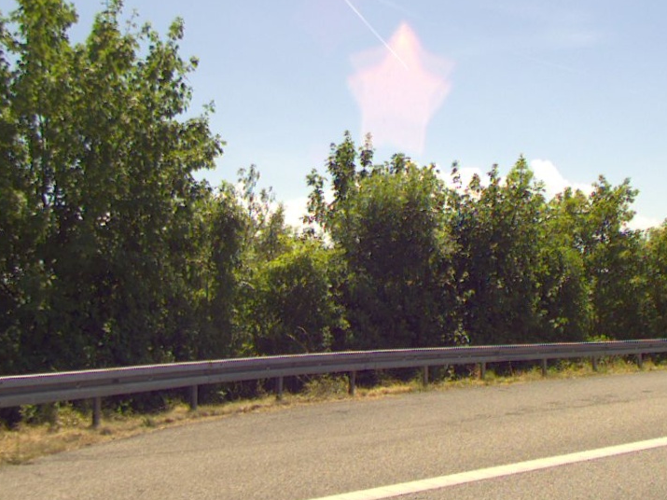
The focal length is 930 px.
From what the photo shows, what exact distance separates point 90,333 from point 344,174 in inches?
419

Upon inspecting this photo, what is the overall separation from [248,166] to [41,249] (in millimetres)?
7206

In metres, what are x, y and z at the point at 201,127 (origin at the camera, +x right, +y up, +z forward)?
(-2.12, 1.88, 14.82)

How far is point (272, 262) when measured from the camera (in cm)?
1920

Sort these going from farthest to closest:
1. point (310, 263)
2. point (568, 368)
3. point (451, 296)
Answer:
point (451, 296), point (568, 368), point (310, 263)

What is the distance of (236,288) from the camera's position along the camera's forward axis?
17.0m

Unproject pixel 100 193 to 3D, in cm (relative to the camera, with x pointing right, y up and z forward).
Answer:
(-352, 82, 1392)

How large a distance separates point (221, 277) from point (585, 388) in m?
6.67

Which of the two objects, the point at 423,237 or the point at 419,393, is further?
the point at 423,237

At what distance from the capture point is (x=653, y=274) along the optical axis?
31502mm

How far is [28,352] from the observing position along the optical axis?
13016 millimetres

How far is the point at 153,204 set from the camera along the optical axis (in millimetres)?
14329

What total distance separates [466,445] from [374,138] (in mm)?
16257

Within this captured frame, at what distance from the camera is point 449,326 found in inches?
856

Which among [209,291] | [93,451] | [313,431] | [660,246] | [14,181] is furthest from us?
[660,246]

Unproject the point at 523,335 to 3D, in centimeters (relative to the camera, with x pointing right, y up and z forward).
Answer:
(481, -209, 2351)

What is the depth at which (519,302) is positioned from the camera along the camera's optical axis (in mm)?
23528

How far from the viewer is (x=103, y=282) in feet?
49.6

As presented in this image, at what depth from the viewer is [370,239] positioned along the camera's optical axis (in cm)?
2106

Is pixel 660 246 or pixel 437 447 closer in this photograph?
pixel 437 447

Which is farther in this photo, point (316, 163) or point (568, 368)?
point (316, 163)

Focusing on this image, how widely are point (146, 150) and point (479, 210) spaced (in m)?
11.2

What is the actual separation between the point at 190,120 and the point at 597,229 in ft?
68.3
